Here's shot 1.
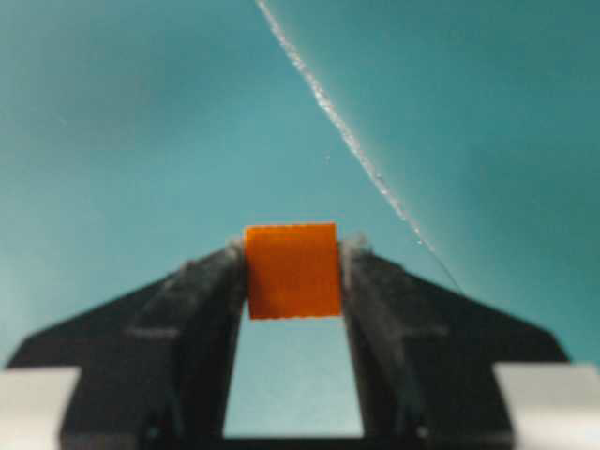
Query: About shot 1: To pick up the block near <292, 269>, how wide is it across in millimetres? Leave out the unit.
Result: 23
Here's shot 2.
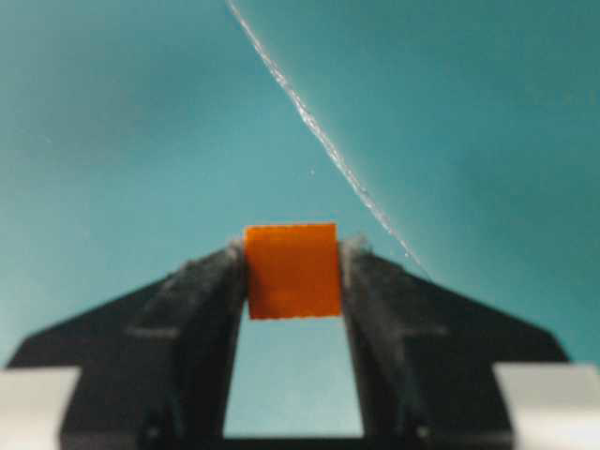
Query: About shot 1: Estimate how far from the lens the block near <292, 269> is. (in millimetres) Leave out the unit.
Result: 153
